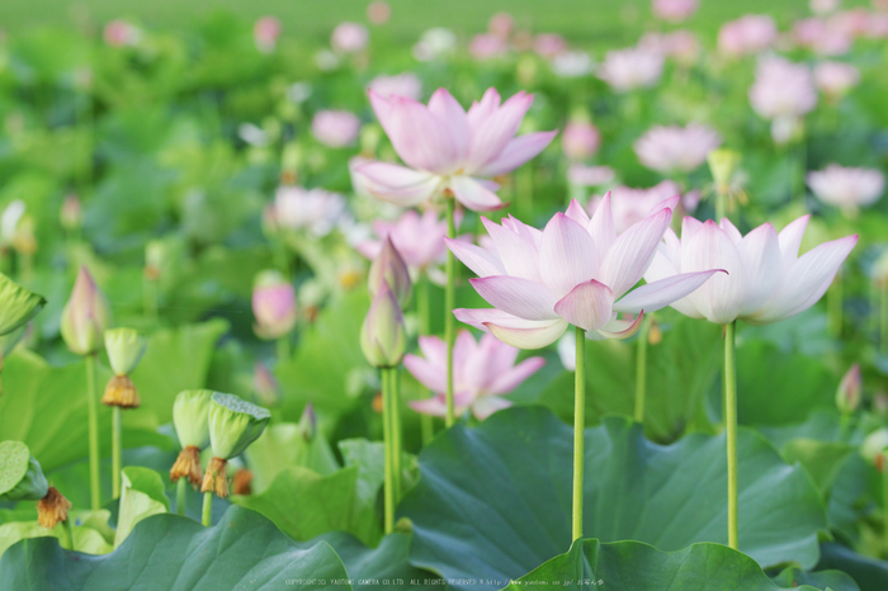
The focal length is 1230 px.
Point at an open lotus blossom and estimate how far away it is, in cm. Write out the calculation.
Location: (568, 277)
Edges: (454, 312), (716, 269)
Apparent span = √((716 - 454)² + (312 - 269)²) = 266 px
Physical span ≈ 20.4 cm
Depth = focal length × physical span / apparent span = 1230 × 20.4 / 266 = 94.3 cm
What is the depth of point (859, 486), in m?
1.623
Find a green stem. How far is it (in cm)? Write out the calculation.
Location: (449, 311)
Edges: (449, 197), (449, 425)
Apparent span = 425 - 197 = 228 px
Physical span ≈ 23.5 cm
Depth = focal length × physical span / apparent span = 1230 × 23.5 / 228 = 126.8 cm
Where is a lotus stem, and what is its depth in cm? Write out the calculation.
Location: (730, 422)
Edges: (730, 324), (735, 549)
Apparent span = √((735 - 730)² + (549 - 324)²) = 225 px
Physical span ≈ 18.9 cm
Depth = focal length × physical span / apparent span = 1230 × 18.9 / 225 = 103.3 cm
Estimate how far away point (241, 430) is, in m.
0.997
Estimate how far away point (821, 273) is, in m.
1.009
